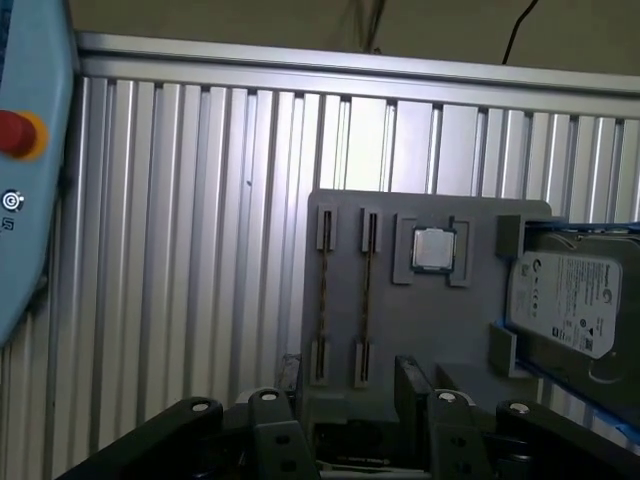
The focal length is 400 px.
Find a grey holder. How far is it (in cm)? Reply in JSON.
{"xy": [420, 320], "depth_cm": 33.5}
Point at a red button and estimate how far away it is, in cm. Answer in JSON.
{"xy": [18, 133], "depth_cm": 27.6}
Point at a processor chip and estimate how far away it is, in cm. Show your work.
Position in the image: (432, 251)
Edge pixels: (432, 271), (434, 228)
Apparent size = √((434 − 432)² + (271 − 228)²) = 43 px
Physical size ≈ 3.5 cm
Distance from the camera = focal length × physical size / apparent size = 400 × 3.5 / 43 = 32.6 cm
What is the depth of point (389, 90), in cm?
33.3
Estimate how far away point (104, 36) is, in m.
0.33
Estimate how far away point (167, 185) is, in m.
0.34
